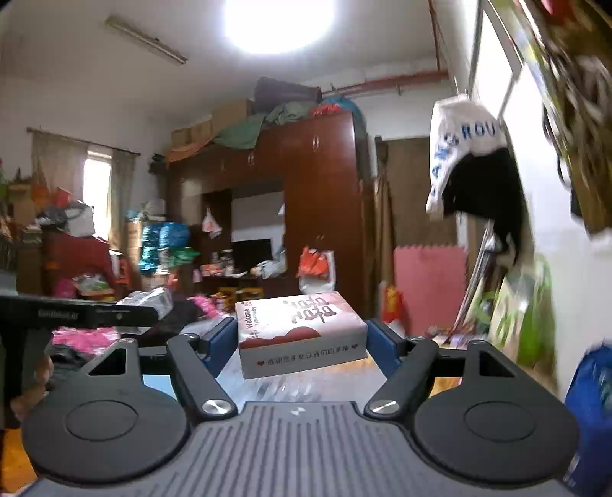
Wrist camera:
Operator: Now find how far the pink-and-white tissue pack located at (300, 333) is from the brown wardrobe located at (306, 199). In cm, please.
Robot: 267.7
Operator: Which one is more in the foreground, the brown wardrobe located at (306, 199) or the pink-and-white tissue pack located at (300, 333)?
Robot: pink-and-white tissue pack
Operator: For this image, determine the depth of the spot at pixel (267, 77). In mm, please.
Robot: 3019
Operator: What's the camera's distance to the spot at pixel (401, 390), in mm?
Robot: 64
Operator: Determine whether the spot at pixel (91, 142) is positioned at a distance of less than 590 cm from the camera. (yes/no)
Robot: Yes.
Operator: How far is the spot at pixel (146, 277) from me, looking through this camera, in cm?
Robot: 322.5
